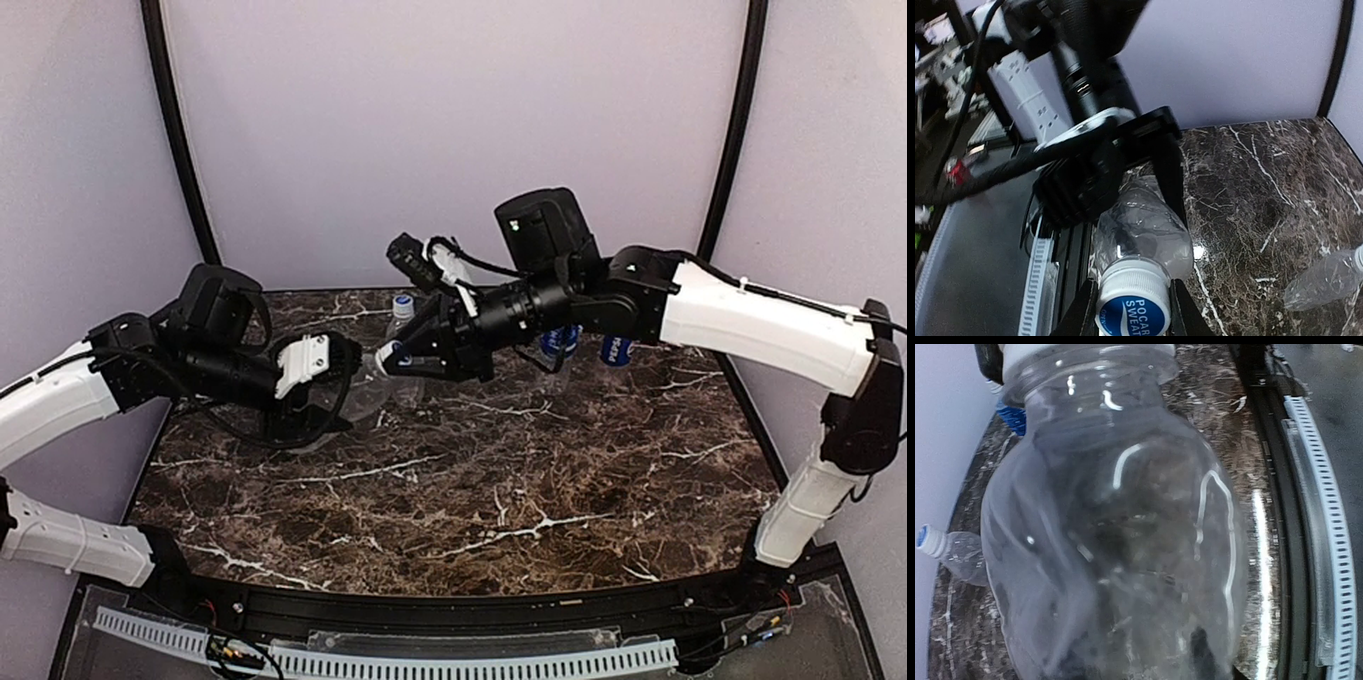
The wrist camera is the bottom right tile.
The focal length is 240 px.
Looking at this photo, what's the depth of point 1304,487?
1: 30.6 centimetres
2: 43.1 centimetres
Answer:
1
Guess how far point 991,632 is from the lens.
1: 35.2 centimetres
2: 102.1 centimetres
3: 59.9 centimetres
Answer:
1
What's the range from the camera to point 1295,355?
1: 94.5 centimetres
2: 42.3 centimetres
3: 141.2 centimetres
4: 63.2 centimetres
Answer:
2
depth from camera for point 991,407
1: 118.8 centimetres
2: 65.6 centimetres
3: 36.2 centimetres
4: 215.3 centimetres
Answer:
2
Point 983,457 is less than 20 centimetres from camera, true?
1: No
2: Yes
Answer:
1
